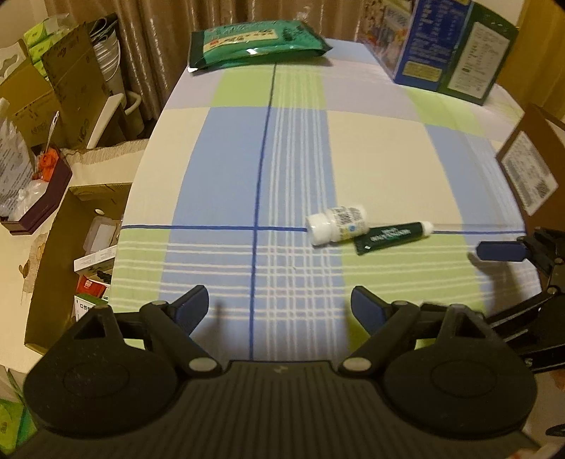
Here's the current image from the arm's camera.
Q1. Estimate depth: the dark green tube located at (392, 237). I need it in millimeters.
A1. 213 mm.

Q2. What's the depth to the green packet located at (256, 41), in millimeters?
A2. The depth is 326 mm.

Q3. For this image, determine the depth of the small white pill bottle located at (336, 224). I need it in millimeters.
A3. Its depth is about 199 mm.

